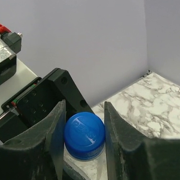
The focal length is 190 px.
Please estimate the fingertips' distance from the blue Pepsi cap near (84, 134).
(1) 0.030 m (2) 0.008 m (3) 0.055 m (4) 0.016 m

1

